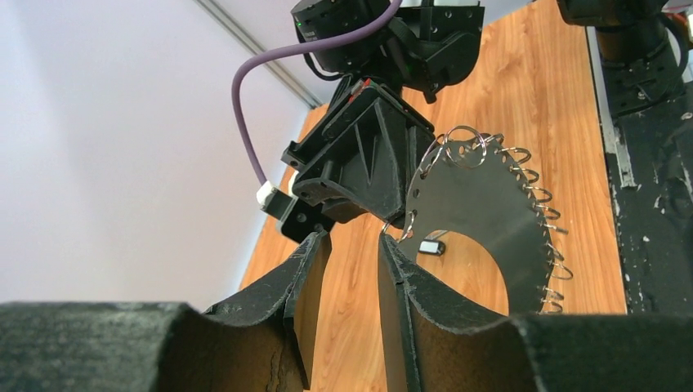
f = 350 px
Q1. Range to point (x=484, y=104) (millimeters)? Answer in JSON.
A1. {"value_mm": 597}

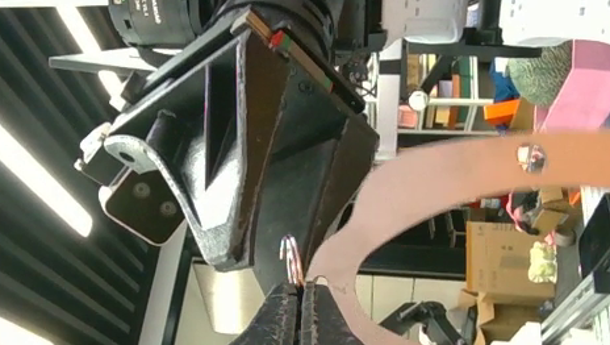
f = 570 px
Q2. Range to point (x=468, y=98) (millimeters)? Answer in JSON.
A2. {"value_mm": 4299}

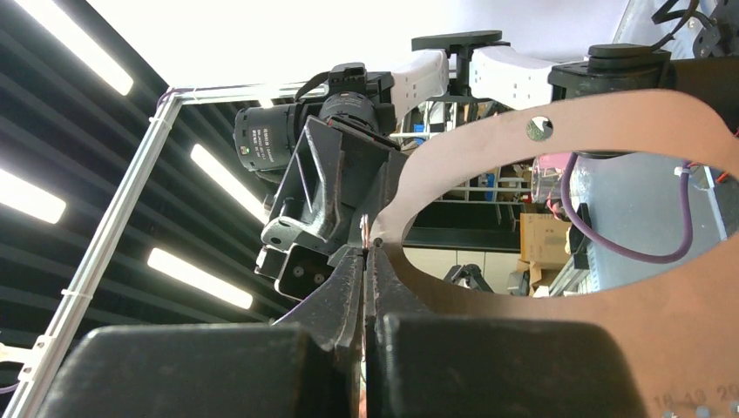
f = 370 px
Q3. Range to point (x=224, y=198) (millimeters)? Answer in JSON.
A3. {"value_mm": 2914}

